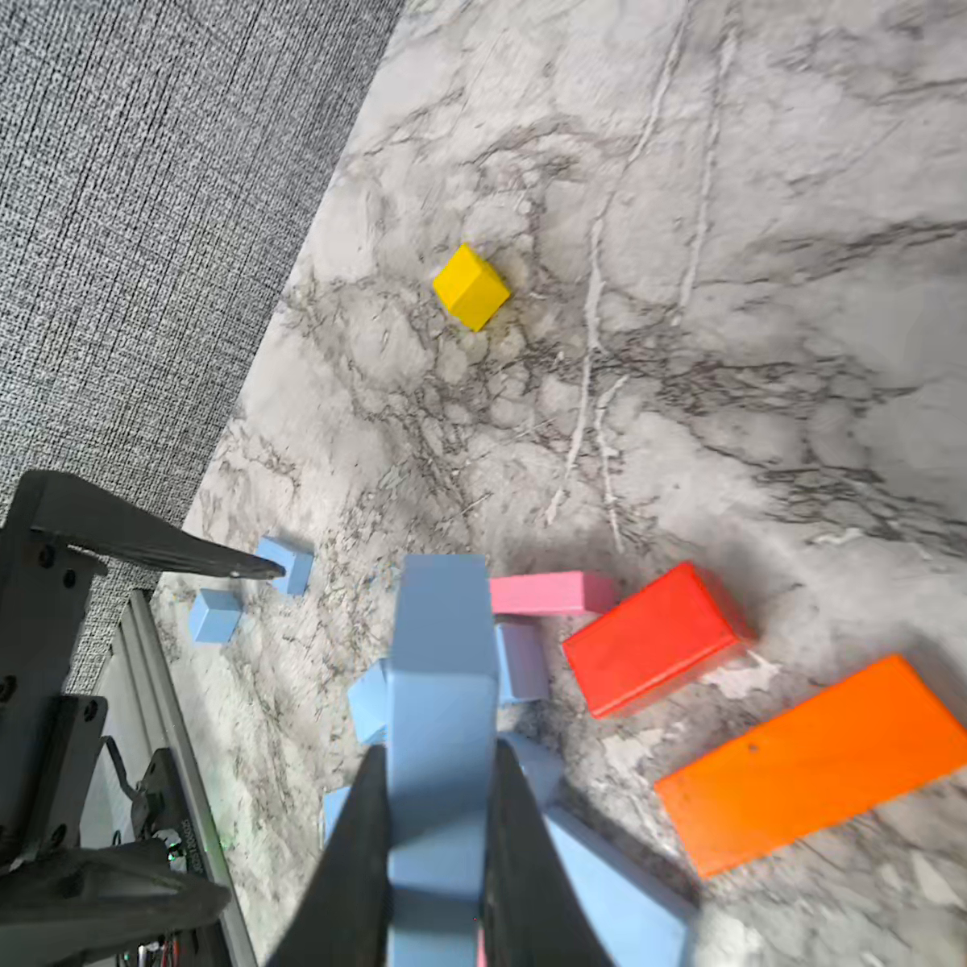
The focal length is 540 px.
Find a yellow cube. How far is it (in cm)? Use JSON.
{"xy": [472, 290], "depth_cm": 32.2}
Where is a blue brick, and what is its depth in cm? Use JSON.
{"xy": [520, 656], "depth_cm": 24.6}
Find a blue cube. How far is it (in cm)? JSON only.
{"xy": [214, 612], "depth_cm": 45.7}
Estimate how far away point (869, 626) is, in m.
0.180
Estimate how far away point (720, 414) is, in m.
0.231
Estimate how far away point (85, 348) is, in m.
0.548
